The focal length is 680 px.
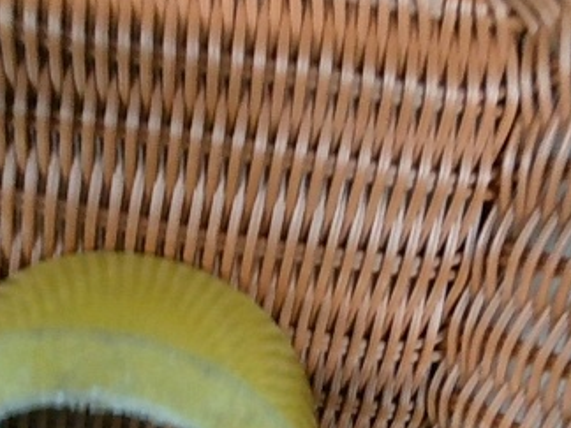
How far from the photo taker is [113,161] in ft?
0.563

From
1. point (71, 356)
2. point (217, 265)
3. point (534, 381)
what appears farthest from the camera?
point (217, 265)

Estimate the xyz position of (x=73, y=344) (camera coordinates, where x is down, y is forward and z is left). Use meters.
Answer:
(0.026, 0.136, 0.042)

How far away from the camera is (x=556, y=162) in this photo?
0.158 m

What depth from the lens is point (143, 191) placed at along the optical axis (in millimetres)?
174

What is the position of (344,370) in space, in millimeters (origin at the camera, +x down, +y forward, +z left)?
(44, 186, -16)

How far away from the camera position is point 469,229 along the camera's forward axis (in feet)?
0.574

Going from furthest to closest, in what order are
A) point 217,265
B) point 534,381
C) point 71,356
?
point 217,265 > point 534,381 > point 71,356

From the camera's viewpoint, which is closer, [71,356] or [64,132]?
[71,356]

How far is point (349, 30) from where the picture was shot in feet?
0.531

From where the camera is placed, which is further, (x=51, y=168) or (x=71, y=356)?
(x=51, y=168)

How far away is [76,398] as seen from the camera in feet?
0.451

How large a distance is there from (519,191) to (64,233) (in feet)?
0.377

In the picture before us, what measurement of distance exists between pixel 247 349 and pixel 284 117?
0.186ft

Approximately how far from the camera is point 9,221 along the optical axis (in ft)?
0.573

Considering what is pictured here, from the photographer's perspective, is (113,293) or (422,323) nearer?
(113,293)

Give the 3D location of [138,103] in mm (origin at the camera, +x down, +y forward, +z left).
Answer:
(-26, 169, 35)

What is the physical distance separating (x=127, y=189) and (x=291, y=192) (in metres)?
0.041

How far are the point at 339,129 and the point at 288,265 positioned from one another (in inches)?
1.47

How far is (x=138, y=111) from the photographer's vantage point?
0.170 m

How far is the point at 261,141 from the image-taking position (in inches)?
6.72

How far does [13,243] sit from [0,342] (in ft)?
0.150
